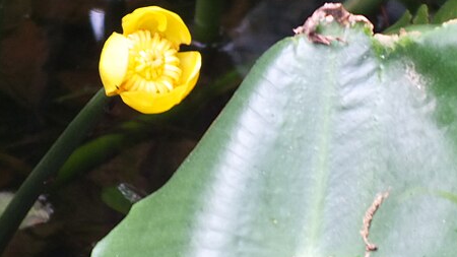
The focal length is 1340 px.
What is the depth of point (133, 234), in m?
0.50
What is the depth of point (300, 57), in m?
0.50
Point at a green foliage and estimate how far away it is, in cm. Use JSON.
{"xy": [312, 218], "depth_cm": 48.9}
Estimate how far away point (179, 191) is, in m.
0.50
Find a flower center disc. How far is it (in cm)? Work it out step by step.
Location: (151, 64)
Edge pixels: (146, 30), (156, 92)
Apparent size = √((156 - 146)² + (92 - 30)²) = 63 px
True size ≈ 2.5 cm
Distance from the camera = focal length × true size / apparent size = 1340 × 2.5 / 63 = 53.2 cm
